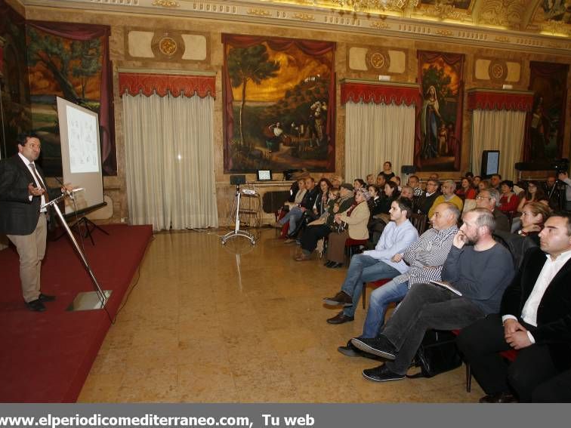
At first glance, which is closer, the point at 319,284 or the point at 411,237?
the point at 411,237

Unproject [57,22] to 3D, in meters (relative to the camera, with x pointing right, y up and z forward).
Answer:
(-4.97, 4.17, 8.80)

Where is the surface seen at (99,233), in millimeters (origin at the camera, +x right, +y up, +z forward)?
(-3775, -399, 8200)

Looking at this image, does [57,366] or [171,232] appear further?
[171,232]

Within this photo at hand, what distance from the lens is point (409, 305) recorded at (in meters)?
3.05

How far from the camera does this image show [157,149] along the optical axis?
379 inches

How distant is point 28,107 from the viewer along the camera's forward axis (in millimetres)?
8516

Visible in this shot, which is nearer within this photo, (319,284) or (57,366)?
(57,366)

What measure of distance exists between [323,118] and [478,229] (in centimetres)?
826

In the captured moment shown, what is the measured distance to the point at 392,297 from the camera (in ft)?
11.6

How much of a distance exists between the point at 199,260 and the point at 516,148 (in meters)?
10.7

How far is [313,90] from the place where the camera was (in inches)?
415

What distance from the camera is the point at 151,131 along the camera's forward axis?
9.56m

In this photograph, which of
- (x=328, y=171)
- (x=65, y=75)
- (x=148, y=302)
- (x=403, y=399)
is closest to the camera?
(x=403, y=399)

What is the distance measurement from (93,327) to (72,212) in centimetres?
379

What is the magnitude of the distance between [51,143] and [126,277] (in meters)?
5.38

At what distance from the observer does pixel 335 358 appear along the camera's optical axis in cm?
349

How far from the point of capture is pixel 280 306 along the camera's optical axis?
469cm

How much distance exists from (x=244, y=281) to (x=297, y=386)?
2702mm

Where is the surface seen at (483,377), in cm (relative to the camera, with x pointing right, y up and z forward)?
(138, -114, 279)

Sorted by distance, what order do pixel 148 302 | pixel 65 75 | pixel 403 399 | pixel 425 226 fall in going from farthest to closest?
pixel 65 75 > pixel 425 226 > pixel 148 302 > pixel 403 399

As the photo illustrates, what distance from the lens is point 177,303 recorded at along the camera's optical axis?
4804 millimetres

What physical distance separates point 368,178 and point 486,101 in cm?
470
